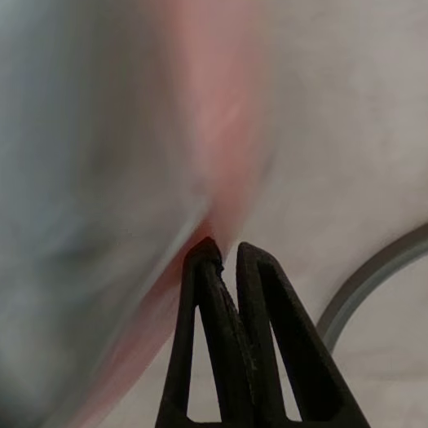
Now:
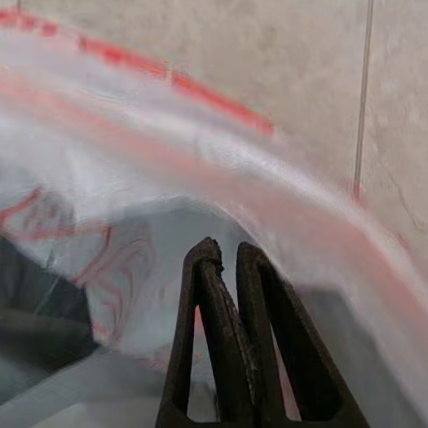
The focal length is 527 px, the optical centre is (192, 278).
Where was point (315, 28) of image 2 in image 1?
out of view
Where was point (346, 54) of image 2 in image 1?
out of view
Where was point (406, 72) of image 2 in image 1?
out of view
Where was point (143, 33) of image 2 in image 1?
out of view
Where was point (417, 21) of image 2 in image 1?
out of view
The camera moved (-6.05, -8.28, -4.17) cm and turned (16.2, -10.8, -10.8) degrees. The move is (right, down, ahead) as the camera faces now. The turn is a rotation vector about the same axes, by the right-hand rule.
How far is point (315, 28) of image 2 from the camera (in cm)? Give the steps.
In image 1: out of view, so can't triangulate
Depth ≈ 36.5 cm
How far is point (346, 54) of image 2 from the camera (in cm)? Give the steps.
In image 1: out of view, so can't triangulate
Depth ≈ 35.7 cm
